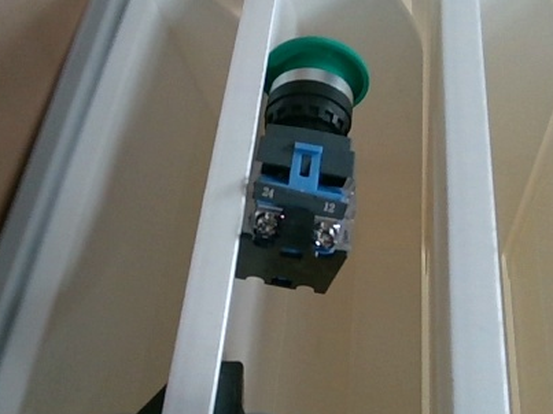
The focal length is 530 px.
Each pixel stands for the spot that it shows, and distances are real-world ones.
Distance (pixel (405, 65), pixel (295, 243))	0.125 m
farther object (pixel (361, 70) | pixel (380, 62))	pixel (380, 62)
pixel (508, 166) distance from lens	0.328 m
